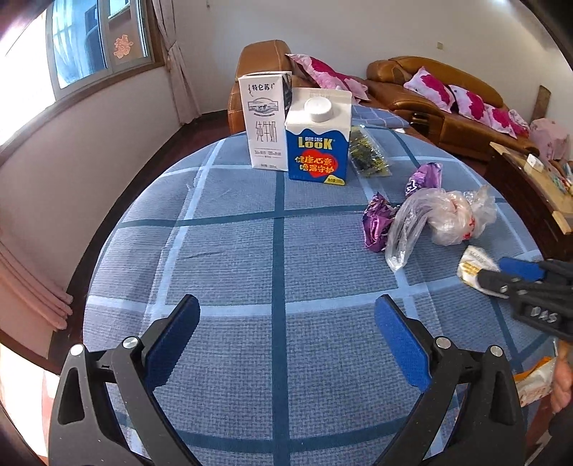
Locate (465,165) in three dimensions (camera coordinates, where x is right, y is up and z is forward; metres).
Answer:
(0.314, 0.123, 0.280)

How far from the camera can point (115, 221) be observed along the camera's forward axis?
1.17m

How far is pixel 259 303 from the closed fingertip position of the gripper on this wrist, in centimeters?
4.6

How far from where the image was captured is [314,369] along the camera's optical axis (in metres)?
0.13

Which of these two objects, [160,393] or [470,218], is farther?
[470,218]

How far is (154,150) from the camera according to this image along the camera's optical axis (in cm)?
160.6

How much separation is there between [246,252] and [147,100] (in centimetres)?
201.2

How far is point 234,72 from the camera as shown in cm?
180.5

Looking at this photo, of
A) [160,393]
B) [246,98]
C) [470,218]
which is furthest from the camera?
[246,98]

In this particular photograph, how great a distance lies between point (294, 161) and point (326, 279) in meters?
0.15

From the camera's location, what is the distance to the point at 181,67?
1555 mm

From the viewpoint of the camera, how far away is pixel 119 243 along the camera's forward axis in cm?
20.5

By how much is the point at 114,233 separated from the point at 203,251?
139 millimetres

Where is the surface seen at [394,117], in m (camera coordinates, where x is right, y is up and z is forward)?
(0.530, 0.585, 0.887)

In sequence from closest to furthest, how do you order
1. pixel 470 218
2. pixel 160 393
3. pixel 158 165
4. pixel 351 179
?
pixel 160 393 → pixel 470 218 → pixel 351 179 → pixel 158 165

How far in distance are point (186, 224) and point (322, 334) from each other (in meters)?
0.18

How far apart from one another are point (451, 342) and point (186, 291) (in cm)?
18.8

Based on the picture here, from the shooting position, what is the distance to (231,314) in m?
0.16

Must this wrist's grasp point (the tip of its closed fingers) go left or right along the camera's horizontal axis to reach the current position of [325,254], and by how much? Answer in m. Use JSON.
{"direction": "right", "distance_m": 0.035}

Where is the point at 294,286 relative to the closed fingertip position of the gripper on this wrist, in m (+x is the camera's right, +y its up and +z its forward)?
(0.007, -0.006, 0.046)

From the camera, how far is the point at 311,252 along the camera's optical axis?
19.8cm

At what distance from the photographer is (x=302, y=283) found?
17.8 centimetres

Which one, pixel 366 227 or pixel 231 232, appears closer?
pixel 366 227

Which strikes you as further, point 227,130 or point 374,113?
point 227,130

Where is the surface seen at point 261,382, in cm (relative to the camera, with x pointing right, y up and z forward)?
(-1.7, -9.9, 12.5)

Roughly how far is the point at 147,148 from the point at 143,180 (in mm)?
317

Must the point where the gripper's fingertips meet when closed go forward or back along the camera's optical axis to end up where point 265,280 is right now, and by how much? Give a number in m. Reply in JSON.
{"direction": "forward", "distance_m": 0.050}
